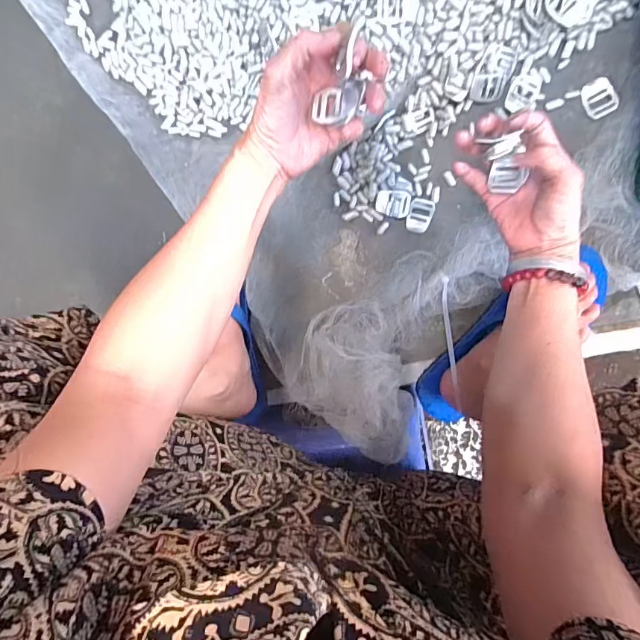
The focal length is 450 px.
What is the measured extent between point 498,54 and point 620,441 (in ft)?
1.28

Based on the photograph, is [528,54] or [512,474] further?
[528,54]

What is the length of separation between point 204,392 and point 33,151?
1.326ft

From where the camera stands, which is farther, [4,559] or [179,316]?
[179,316]

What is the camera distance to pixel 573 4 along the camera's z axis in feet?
1.44

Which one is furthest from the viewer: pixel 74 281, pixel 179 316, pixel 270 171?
pixel 74 281

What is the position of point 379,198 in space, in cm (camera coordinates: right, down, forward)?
(6.9, -14.2, 52.4)

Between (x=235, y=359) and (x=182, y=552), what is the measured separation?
32.4 centimetres

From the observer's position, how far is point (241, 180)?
0.35m

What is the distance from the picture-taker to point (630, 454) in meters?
0.32

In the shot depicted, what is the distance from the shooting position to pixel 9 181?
606 millimetres

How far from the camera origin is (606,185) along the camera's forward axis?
1.526ft

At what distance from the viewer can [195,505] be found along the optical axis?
366 millimetres

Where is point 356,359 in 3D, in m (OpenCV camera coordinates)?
(0.037, 0.040, 0.459)

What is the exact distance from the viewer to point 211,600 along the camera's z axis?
0.17 meters

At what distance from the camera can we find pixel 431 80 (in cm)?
48.2

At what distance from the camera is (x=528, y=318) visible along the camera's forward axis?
1.224ft

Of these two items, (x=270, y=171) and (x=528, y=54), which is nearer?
(x=270, y=171)

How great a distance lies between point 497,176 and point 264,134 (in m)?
0.21

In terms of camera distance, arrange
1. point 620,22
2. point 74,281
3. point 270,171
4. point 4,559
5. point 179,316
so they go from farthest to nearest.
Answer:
point 74,281, point 620,22, point 270,171, point 179,316, point 4,559

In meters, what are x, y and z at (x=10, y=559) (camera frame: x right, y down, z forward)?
(-0.124, 0.096, 0.180)

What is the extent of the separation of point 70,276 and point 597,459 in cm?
64.8

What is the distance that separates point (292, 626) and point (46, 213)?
0.63 metres
